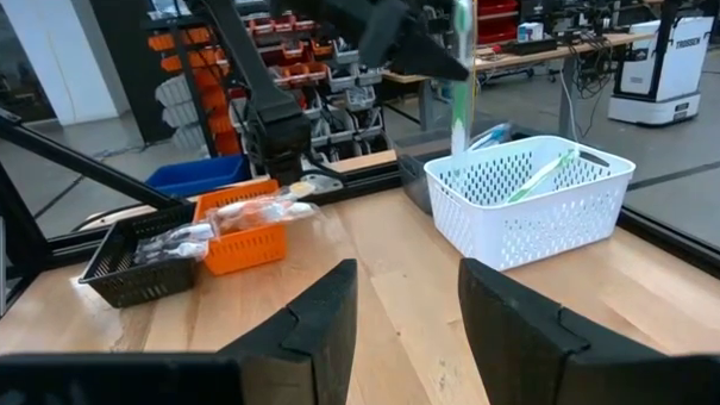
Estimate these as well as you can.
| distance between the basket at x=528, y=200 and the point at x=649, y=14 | 3.57 meters. |
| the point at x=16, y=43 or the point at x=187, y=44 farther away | The point at x=16, y=43. |
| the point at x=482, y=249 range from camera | 0.38 meters. |
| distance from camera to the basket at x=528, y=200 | 0.36 meters. |
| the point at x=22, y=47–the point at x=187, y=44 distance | 3.00 meters. |
